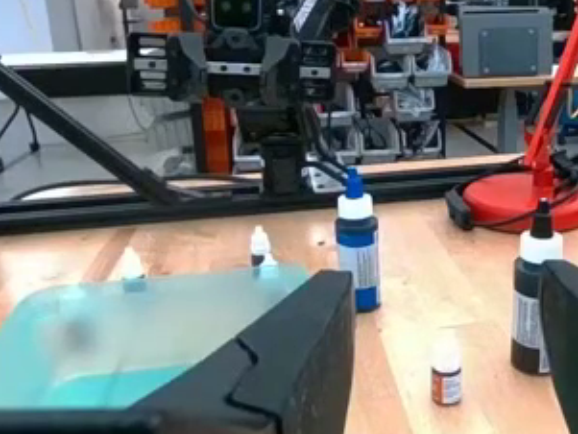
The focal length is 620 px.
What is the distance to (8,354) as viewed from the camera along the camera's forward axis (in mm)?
404

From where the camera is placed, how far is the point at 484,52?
199.9 centimetres

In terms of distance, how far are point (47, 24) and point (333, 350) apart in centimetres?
509.2

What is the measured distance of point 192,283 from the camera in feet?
1.454

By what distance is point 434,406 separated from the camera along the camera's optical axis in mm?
378

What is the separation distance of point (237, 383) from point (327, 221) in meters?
0.632

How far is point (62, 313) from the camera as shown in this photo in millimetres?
444

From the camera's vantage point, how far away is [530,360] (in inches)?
15.35

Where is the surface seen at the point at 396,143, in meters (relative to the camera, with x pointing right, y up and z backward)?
(0.395, 0.269, -2.232)

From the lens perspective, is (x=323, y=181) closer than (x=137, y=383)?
No

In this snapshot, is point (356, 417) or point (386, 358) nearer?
point (356, 417)

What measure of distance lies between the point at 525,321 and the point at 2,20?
498.0 centimetres

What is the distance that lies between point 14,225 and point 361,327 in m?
0.440

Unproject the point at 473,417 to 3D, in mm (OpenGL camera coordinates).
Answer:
(110, -119, -364)

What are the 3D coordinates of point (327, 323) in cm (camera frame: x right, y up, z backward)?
(0.5, -1.3, -8.0)

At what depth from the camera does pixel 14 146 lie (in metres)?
4.405

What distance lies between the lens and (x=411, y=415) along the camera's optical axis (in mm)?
373

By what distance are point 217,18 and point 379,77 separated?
1664 mm

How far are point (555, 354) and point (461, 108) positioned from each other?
7.539 ft

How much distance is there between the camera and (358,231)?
0.475m

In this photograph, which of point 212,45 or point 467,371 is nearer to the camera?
point 467,371

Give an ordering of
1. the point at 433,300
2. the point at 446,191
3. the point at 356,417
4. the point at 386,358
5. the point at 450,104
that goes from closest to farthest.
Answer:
the point at 356,417
the point at 386,358
the point at 433,300
the point at 446,191
the point at 450,104

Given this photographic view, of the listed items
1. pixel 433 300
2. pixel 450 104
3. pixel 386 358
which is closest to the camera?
pixel 386 358
